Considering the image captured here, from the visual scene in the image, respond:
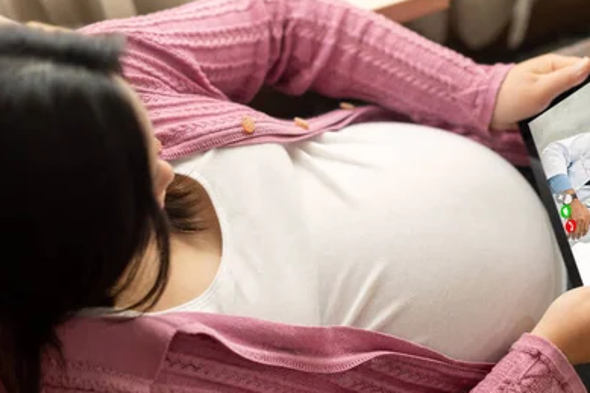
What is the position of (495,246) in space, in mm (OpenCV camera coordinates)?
(199, 50, 846)

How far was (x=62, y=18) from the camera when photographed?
1.22 meters

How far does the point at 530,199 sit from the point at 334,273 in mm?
240

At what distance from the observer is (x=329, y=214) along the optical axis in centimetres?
85

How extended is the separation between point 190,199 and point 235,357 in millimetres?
177

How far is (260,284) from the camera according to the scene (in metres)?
0.78

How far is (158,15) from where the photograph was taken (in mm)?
932

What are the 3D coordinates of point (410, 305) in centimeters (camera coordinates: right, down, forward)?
(11, 10, 81)

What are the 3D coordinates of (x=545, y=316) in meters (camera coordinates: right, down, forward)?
(0.24, 0.11, 0.80)

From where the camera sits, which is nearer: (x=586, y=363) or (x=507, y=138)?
(x=586, y=363)

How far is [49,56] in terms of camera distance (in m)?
0.57

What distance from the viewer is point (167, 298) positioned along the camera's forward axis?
74 cm

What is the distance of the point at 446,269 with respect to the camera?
2.71ft

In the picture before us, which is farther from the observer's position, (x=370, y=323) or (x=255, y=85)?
(x=255, y=85)

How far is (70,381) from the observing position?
681mm

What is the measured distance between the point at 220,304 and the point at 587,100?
427mm

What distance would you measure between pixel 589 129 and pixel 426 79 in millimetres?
201

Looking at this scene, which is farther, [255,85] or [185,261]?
[255,85]

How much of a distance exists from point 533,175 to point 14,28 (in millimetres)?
617

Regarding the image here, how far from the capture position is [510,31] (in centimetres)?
143

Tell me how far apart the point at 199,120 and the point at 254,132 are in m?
0.06
